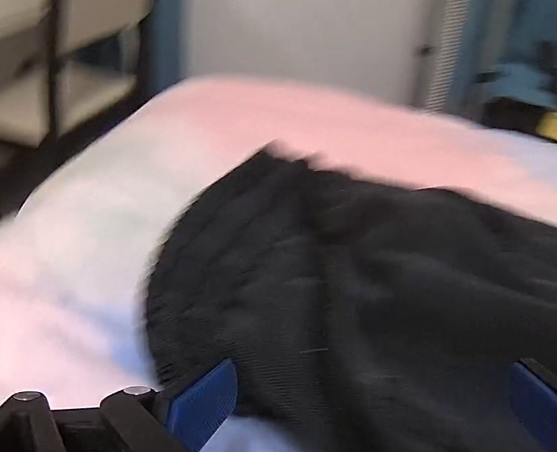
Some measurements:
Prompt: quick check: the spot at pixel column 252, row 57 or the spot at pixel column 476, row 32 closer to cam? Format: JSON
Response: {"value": "spot at pixel column 476, row 32"}

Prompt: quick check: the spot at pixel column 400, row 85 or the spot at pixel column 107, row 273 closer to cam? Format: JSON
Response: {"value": "spot at pixel column 107, row 273"}

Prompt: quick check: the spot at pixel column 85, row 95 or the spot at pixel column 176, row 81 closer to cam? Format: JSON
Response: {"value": "spot at pixel column 85, row 95"}

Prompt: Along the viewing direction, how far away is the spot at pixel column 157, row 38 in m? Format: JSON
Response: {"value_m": 1.71}

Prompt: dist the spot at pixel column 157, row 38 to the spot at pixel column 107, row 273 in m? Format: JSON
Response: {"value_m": 1.59}

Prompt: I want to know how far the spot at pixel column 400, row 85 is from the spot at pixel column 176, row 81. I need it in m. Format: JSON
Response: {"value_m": 0.82}

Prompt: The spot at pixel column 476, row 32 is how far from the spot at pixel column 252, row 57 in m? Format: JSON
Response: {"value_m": 0.82}

